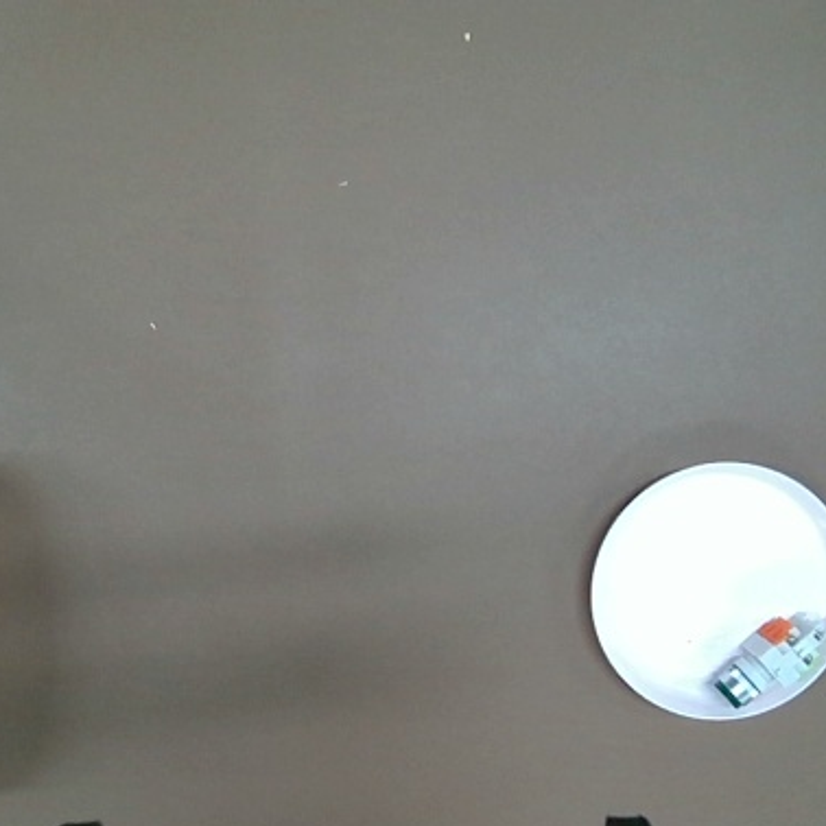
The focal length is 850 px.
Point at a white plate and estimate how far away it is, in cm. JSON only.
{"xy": [724, 547], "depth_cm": 60.3}
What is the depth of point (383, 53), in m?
0.574
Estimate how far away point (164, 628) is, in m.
0.625
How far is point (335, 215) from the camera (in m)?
0.587
